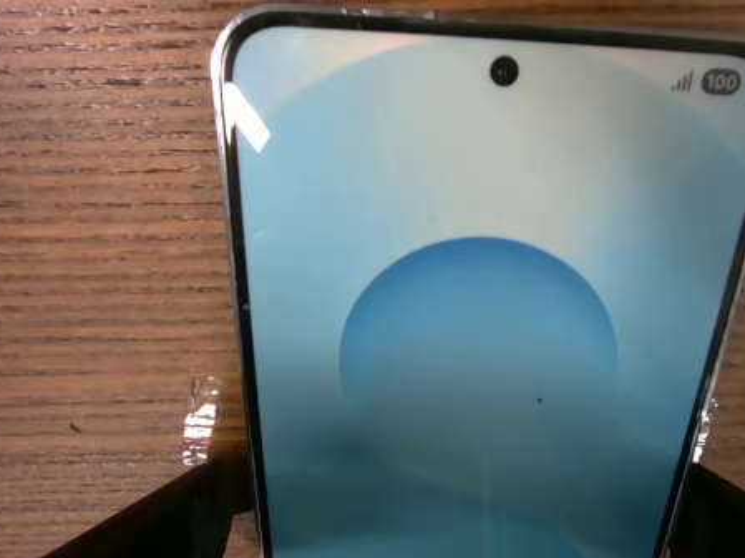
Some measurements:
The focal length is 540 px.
> What 3D move, in the hand's own frame, puts the fingertips on the phone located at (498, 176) in centimeters?
right: 0.7; up: 5.6; back: 0.1
